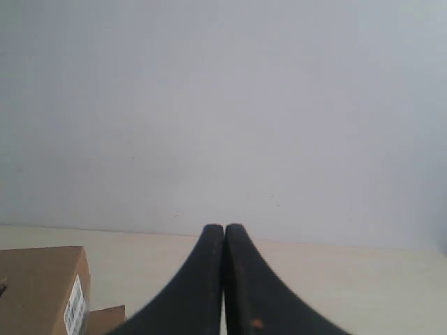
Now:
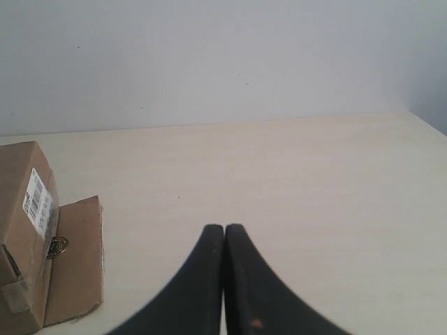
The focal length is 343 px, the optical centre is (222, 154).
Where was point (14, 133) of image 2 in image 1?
[57, 227]
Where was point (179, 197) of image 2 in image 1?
hidden
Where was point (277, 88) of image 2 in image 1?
[309, 214]
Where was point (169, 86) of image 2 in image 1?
[207, 200]
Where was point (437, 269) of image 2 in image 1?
out of view
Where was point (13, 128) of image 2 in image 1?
[58, 221]
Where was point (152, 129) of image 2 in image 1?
[184, 238]
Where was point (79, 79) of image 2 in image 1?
[128, 185]
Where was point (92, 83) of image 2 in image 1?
[138, 190]
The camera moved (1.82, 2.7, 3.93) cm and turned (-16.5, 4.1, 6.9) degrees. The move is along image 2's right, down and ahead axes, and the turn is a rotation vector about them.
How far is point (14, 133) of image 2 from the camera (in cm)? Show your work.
Match in image 1: (57, 227)
Lens distortion: small
With the camera's turn undone = (57, 227) rotated by (16.5, -4.1, -6.9) degrees = (35, 149)
Parallax in x = 35 − 14 = 21 px
Pixels from centre = 35 − 222 = -187 px
Depth = (focal length × move right − pixels from centre × move ahead) ÷ parallax = (343 × 1.82 − (-187) × 3.93) ÷ 21 = (624.26 − (-734.91)) ÷ 21 = 1359.17 ÷ 21 = 64.7 cm
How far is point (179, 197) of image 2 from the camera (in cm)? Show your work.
Match in image 1: hidden, so can't triangulate
Depth by eye ≈ 48.2 cm
